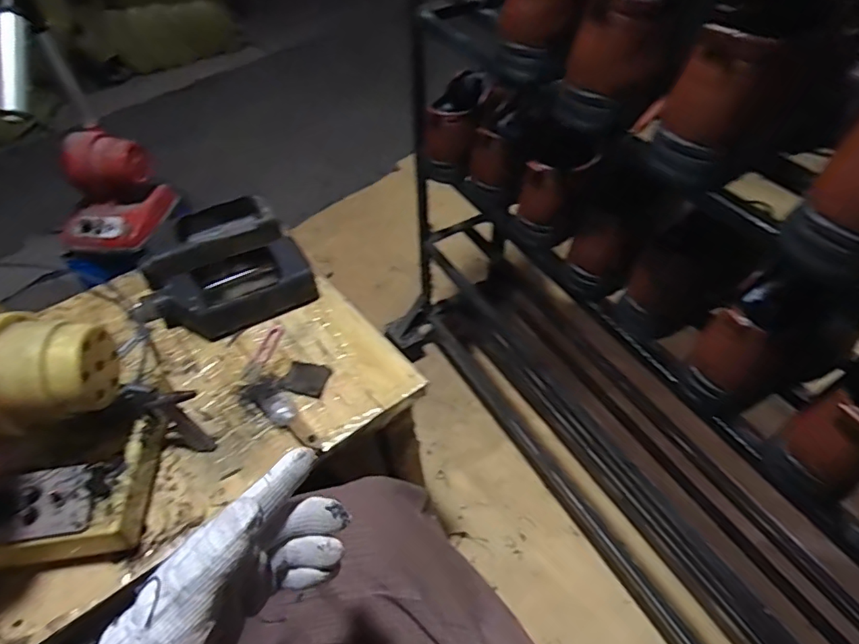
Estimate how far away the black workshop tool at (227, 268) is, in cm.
83.0
